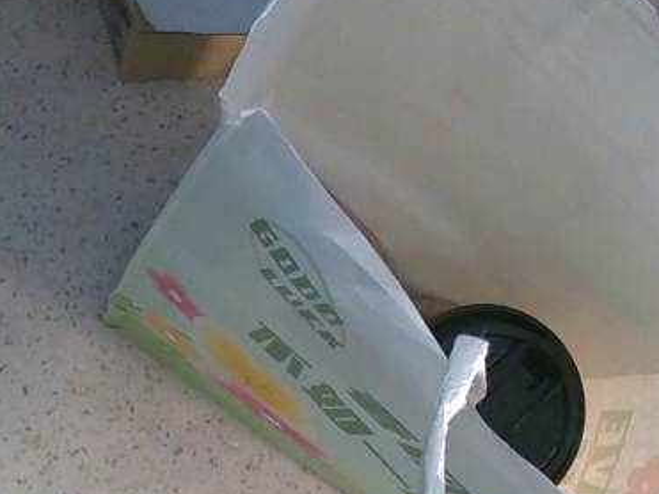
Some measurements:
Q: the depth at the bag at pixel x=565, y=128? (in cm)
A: 23.6 cm
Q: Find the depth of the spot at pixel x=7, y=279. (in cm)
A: 35.3 cm
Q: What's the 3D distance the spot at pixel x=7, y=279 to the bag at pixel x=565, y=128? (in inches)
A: 10.6 in
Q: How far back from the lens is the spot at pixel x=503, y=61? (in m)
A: 0.227 m
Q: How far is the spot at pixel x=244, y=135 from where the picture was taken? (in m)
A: 0.137 m
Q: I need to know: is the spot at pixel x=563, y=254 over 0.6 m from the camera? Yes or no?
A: No
